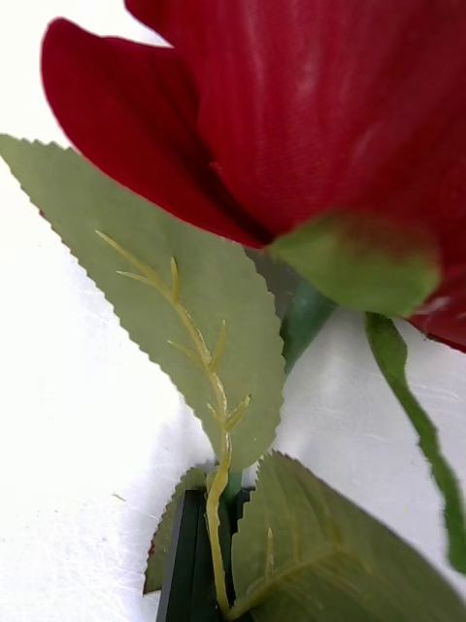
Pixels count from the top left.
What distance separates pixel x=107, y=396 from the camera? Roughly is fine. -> 10 cm
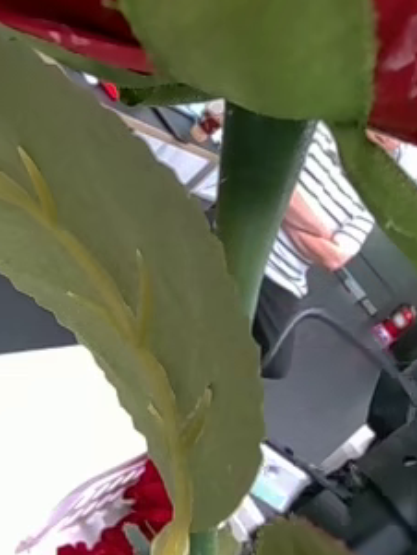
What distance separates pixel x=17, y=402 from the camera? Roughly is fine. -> 79 cm
